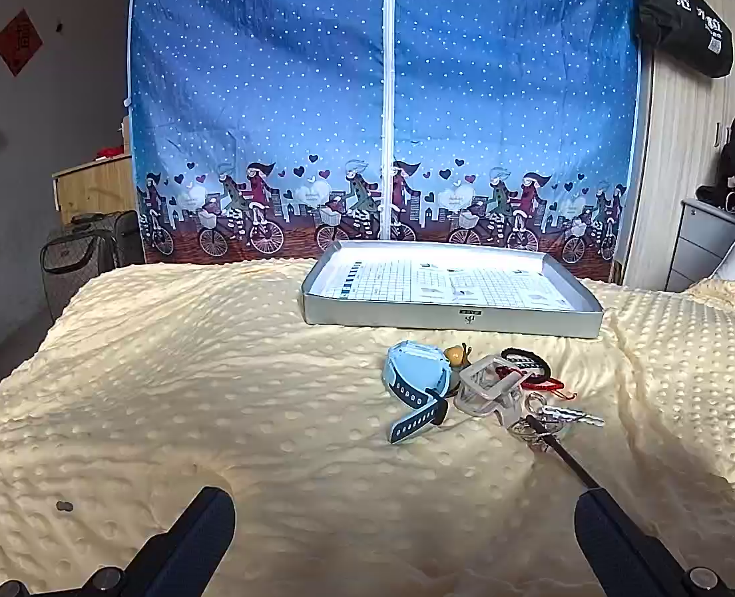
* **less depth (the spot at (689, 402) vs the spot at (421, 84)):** the spot at (689, 402)
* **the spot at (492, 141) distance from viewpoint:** 40.2 in
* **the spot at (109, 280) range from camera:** 22.4 in
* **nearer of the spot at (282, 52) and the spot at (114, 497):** the spot at (114, 497)
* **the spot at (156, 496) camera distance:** 7.7 in
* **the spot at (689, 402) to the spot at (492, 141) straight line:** 34.5 in
